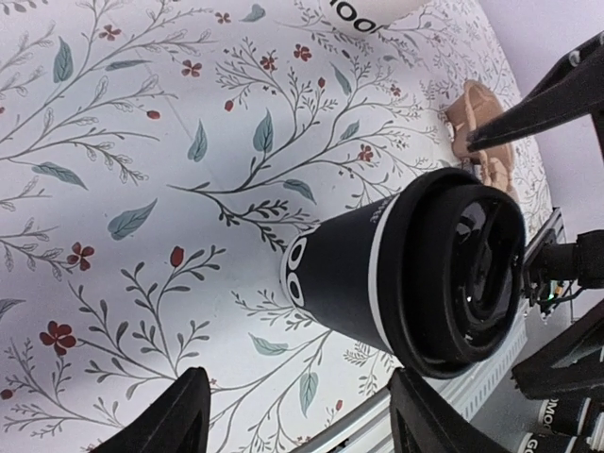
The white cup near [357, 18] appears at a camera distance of 9.2 in.
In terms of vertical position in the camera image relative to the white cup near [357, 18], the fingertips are further down.
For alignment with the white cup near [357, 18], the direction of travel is right.
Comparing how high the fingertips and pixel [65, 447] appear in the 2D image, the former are higher.
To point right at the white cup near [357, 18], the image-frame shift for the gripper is up.
